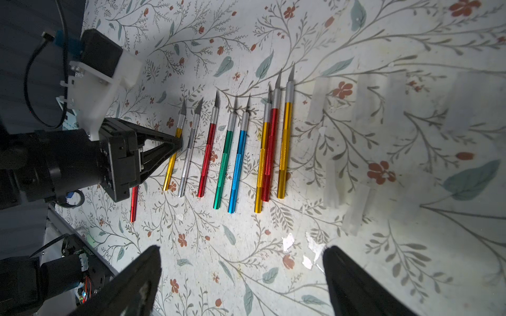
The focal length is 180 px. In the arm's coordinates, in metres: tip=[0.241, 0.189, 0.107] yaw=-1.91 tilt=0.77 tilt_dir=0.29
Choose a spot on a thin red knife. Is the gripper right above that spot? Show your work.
Thin red knife: at (206, 162)
Spot straight below the gripper: (293, 221)
Gap right in the image: about -0.111 m
Gap up in the image: about 0.059 m
Image right, in the arm's axes = (cos(yaw), sin(yaw)) = (cos(-1.91), sin(-1.91)) = (-0.333, -0.943)
Image up, in the arm's axes = (-sin(yaw), cos(yaw)) = (0.943, -0.333)
Move = gap right * image right + gap up * image up = -0.111 * (-0.333, -0.943) + 0.059 * (0.943, -0.333) = (0.093, 0.085) m
Goal = tip + move = (0.241, 0.189) + (0.093, 0.085) = (0.334, 0.274) m
Length of the move = sqrt(0.093^2 + 0.085^2) = 0.126 m
Lined up (within 0.02 m)? 0.126 >= 0.02, so no
